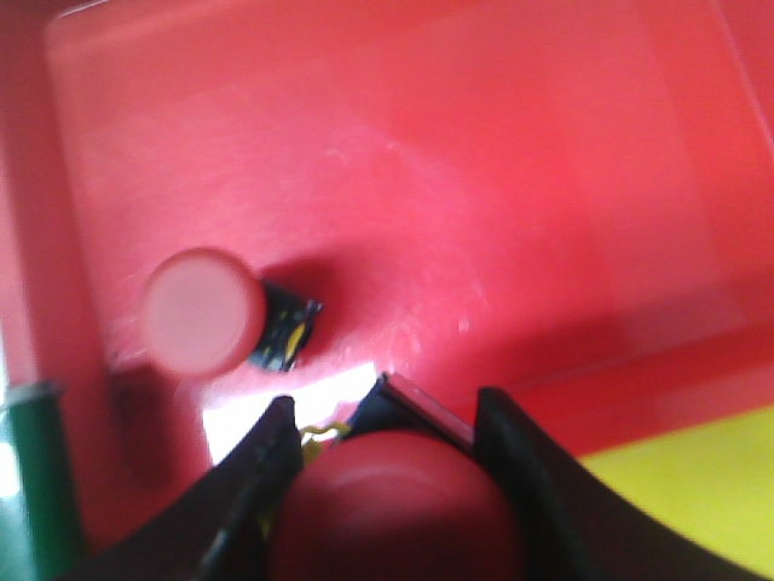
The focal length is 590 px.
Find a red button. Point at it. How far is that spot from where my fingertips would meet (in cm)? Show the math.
Where the fingertips would meet: pixel (398, 440), depth ≈ 11.7 cm
Red button: pixel (202, 305), depth ≈ 17.4 cm
Forward = object depth − fingertip depth = 17.4 − 11.7 = 5.7 cm
Right of the fingertips ≈ -5.5 cm
Down from the fingertips ≈ -2.3 cm
Straight-line distance = √(forward² + right² + down²) = √(5.7² + (-5.5)² + (-2.3)²) = 8.2 cm
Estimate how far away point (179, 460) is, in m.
0.245
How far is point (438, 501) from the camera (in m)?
0.086
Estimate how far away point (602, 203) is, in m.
0.242
